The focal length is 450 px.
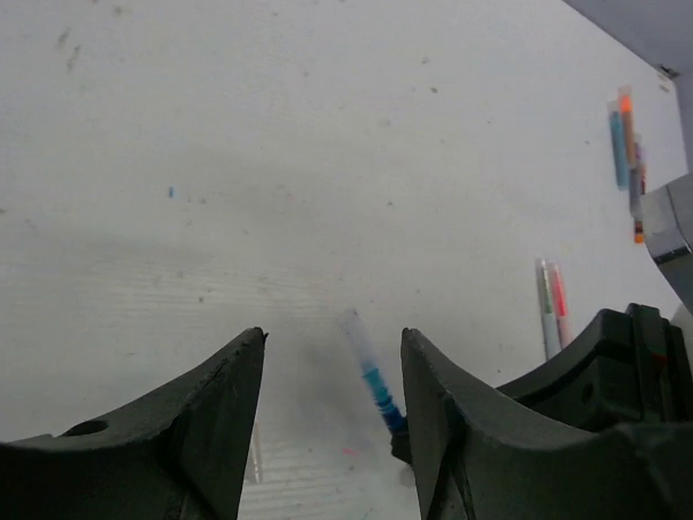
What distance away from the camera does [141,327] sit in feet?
0.78

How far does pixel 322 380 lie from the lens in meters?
0.28

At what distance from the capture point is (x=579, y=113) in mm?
518

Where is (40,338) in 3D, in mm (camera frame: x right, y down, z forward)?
(-146, 37, 213)

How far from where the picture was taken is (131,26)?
0.853 ft

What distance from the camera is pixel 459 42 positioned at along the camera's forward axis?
1.373 feet

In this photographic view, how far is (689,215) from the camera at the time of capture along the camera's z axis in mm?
120

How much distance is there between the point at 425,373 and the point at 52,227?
0.21 metres

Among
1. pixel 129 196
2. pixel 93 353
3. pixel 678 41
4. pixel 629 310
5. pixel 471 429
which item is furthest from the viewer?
pixel 678 41

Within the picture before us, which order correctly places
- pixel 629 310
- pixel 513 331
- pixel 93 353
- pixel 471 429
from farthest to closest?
pixel 513 331
pixel 93 353
pixel 629 310
pixel 471 429

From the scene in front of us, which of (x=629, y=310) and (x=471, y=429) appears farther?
(x=629, y=310)

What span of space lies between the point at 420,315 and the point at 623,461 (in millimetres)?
305

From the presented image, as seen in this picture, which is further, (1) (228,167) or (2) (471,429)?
(1) (228,167)

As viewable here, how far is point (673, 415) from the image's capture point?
138mm

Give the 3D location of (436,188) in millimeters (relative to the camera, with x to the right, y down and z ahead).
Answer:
(75, -60, 369)

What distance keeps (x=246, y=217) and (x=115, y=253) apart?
76 mm

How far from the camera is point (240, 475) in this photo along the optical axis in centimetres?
11.7

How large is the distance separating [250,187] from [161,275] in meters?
0.08

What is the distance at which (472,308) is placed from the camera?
0.37m

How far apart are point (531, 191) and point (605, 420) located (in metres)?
0.34

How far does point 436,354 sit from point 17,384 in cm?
19.9

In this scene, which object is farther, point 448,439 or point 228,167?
point 228,167

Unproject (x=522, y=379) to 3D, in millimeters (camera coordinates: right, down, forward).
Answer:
(80, 54, 197)
